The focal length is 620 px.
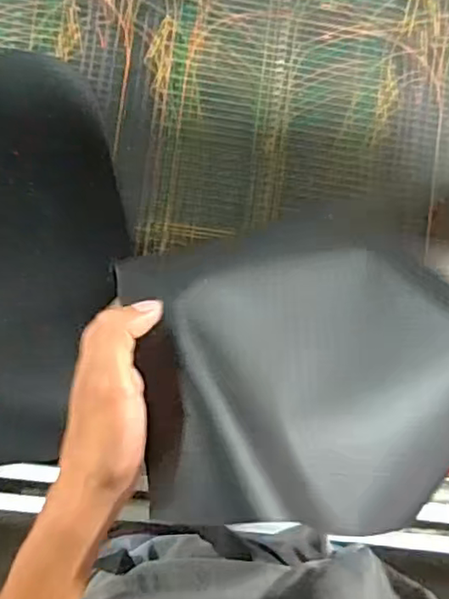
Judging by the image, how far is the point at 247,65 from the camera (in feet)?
2.497

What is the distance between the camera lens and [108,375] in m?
0.308

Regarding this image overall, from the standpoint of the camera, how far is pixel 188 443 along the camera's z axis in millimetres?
329

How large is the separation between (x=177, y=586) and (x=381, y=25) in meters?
0.691

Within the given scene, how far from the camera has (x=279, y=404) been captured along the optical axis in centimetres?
36.6

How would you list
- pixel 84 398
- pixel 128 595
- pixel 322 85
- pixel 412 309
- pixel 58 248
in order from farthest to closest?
pixel 322 85 > pixel 58 248 > pixel 412 309 > pixel 128 595 > pixel 84 398

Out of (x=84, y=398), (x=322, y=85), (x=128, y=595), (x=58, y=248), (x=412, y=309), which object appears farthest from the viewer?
(x=322, y=85)

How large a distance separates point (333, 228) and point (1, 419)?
44.5 centimetres

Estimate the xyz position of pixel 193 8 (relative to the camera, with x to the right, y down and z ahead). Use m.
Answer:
(-0.039, -0.350, 0.763)

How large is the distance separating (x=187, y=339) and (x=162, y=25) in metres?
0.548

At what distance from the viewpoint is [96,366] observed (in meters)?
0.313

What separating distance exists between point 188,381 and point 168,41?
0.556m

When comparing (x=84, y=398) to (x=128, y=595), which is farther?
(x=128, y=595)

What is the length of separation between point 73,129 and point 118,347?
47.7cm

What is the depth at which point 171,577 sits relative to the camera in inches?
17.59

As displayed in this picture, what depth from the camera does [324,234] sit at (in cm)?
74.9

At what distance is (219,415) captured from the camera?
331 mm

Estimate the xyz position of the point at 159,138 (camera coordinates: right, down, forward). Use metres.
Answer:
(-0.079, -0.190, 0.742)

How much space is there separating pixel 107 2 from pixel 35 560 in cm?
65.5

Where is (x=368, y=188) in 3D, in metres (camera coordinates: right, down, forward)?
(0.176, -0.134, 0.763)

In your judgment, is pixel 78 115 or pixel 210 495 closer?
pixel 210 495

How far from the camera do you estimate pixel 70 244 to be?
700mm
